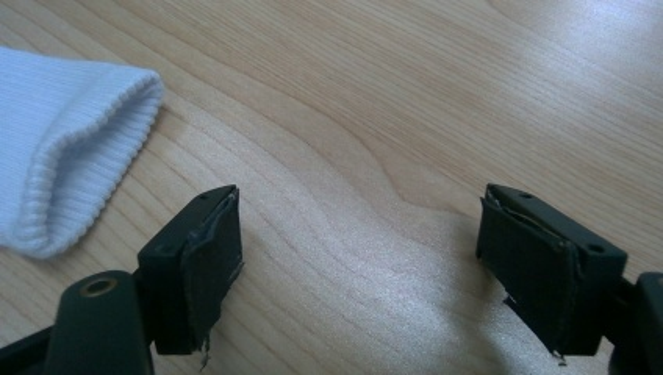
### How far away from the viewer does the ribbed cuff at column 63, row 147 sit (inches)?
4.0 inches

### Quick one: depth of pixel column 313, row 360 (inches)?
3.6 inches

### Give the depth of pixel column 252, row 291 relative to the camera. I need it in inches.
3.9 inches

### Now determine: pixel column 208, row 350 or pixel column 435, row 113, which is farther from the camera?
Pixel column 435, row 113

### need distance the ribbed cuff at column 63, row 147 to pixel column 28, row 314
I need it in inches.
1.9 inches

